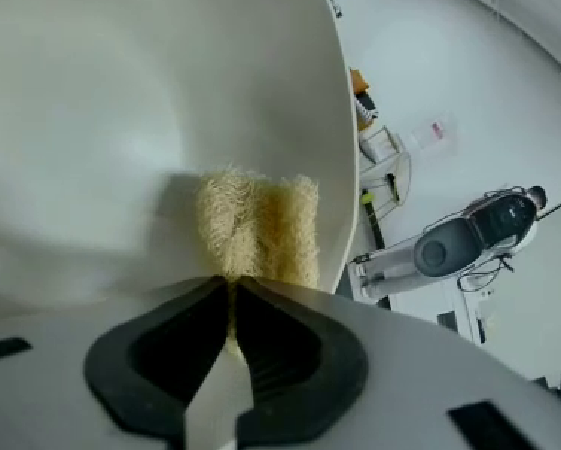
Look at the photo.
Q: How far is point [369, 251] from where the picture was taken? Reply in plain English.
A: The estimated depth of point [369, 251] from the camera is 2356 millimeters.
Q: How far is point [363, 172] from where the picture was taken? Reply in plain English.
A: The estimated depth of point [363, 172] from the camera is 2359 millimeters.
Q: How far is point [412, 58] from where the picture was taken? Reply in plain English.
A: The estimated depth of point [412, 58] from the camera is 2356 millimeters.
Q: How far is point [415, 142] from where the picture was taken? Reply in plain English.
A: The estimated depth of point [415, 142] from the camera is 2188 millimeters.
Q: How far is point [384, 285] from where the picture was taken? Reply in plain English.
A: The estimated depth of point [384, 285] from the camera is 2003 millimeters.
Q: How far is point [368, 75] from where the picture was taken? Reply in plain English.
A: The estimated depth of point [368, 75] from the camera is 2811 millimeters.
